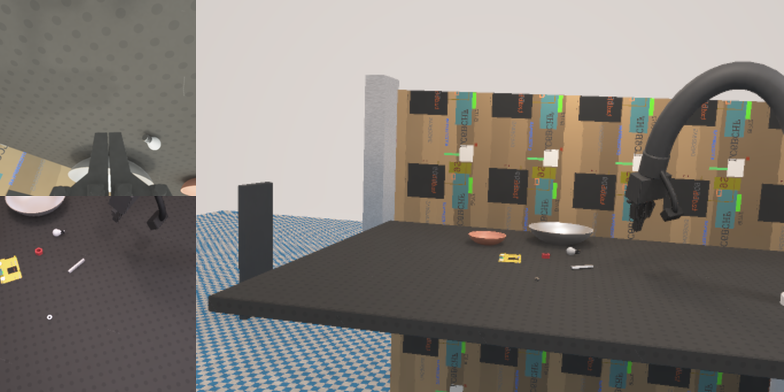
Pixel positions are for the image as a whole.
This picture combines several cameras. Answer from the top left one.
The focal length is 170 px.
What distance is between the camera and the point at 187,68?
0.170m

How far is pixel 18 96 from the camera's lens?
255 mm

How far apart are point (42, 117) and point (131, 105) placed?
153 millimetres

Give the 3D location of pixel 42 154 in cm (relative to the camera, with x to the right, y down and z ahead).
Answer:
(-14.0, 14.5, 43.4)

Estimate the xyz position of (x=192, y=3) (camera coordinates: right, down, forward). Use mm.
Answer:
(72, -72, 125)

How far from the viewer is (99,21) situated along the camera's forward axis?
5.82 inches

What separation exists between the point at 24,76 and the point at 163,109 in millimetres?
187

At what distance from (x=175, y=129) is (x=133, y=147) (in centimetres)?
9.8

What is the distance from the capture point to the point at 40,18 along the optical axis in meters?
0.155

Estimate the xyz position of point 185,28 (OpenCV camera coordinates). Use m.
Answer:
(0.074, -0.059, 0.140)

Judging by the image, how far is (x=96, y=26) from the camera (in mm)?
152

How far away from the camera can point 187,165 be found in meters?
0.352

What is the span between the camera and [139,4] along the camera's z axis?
0.433 feet

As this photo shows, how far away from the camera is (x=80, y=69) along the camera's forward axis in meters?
0.194

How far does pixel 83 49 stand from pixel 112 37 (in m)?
0.033

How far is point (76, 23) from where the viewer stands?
0.153m
